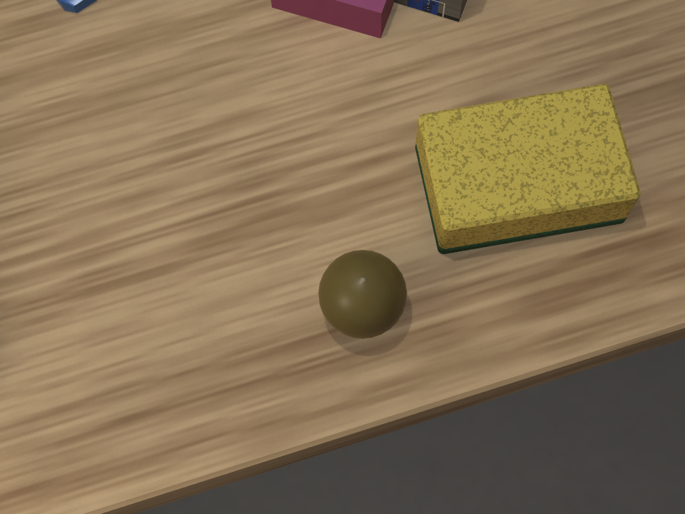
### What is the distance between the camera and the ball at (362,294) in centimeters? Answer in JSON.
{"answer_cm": 47.0}

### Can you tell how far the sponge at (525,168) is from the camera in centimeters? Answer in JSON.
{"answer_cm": 49.5}

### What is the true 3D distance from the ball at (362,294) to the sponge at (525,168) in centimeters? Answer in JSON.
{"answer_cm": 9.7}

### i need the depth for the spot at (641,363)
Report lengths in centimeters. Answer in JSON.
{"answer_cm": 127.3}

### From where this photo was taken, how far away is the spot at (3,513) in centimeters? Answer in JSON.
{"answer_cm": 47.9}

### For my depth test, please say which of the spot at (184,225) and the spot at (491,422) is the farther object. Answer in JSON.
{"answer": "spot at (491,422)"}

